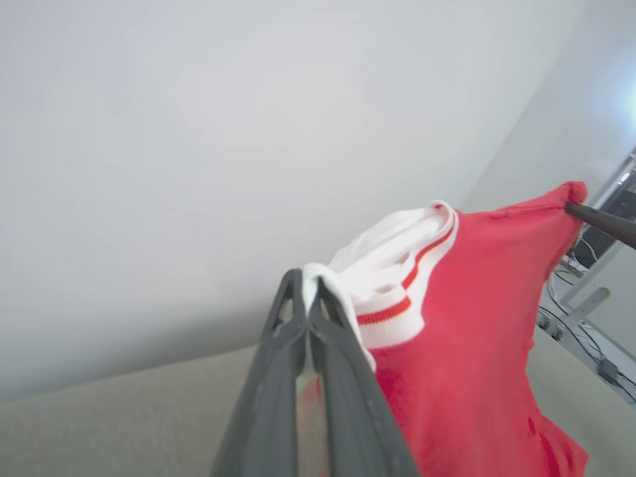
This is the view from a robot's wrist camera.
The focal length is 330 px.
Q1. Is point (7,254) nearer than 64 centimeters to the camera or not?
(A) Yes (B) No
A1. A

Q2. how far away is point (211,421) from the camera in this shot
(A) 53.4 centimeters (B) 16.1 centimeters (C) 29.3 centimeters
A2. C

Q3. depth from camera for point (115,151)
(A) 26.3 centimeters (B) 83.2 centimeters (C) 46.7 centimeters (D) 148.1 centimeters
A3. A

